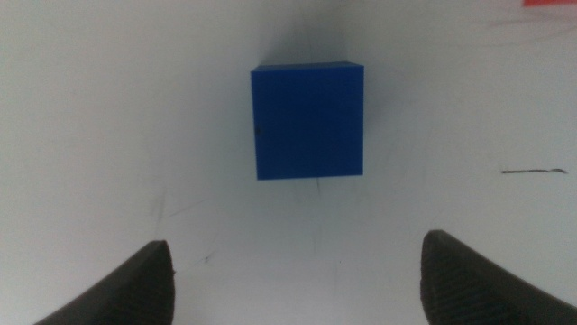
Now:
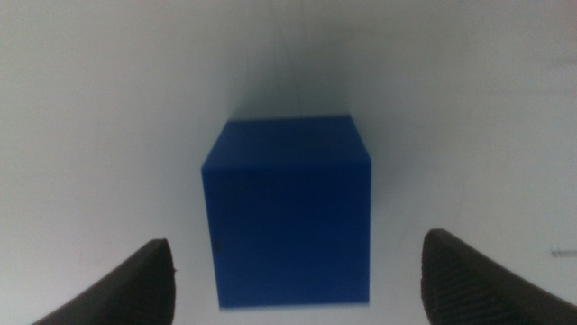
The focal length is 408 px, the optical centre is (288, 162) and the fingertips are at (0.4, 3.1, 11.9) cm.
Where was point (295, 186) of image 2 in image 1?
[312, 86]
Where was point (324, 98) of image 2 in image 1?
[328, 49]
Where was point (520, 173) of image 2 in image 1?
[473, 105]
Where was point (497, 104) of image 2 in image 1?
[452, 53]
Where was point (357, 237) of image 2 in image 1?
[354, 125]
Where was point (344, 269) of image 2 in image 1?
[345, 148]
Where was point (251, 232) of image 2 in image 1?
[282, 119]
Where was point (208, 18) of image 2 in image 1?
out of view
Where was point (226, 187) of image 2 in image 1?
[266, 85]
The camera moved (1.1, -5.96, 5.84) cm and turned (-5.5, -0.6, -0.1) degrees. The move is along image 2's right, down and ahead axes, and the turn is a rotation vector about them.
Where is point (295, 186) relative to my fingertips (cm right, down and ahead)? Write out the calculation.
Match in image 1: (312, 86)
Lens distortion: small
Corrected for the turn = (312, 86) rotated by (5.5, 0.6, 0.1) degrees = (317, 45)
Disparity in y = 45 - 186 = -141 px
Pixels from centre = 45 - 162 = -117 px
Depth = (focal length * move down - pixels from centre * move ahead) / disparity = (408 * (-5.96) - (-117) * 5.84) / (-141) = (-2431.68 - (-683.28)) / (-141) = -1748.4 / (-141) = 12.4 cm
Right of the camera = (x - centre x) * depth / focal length = (295 - 288) * 12.4 / 408 = 0.2 cm
Down from the camera = (y - centre y) * depth / focal length = (186 - 162) * 12.4 / 408 = 0.7 cm
Offset = (right, down, depth) - fingertips = (0.2, 0.7, 12.4) - (0.4, 3.1, 11.9) = (-0.2, -2.4, 0.5) cm
Between the fingers? no
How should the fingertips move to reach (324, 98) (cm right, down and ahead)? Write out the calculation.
Match in image 1: (328, 49)
Lens distortion: small
Corrected for the turn = (328, 49) rotated by (5.5, 0.6, 0.1) degrees = (334, 5)
Disparity in y = 5 - 98 = -93 px
Pixels from centre = 5 - 162 = -157 px
Depth = (focal length * move down - pixels from centre * move ahead) / disparity = (408 * (-5.96) - (-157) * 5.84) / (-93) = (-2431.68 - (-916.88)) / (-93) = -1514.8 / (-93) = 16.3 cm
Right of the camera = (x - centre x) * depth / focal length = (324 - 288) * 16.3 / 408 = 1.4 cm
Down from the camera = (y - centre y) * depth / focal length = (98 - 162) * 16.3 / 408 = -2.6 cm
Offset = (right, down, depth) - fingertips = (1.4, -2.6, 16.3) - (0.4, 3.1, 11.9) = (1.0, -5.7, 4.4) cm
Between the fingers? no
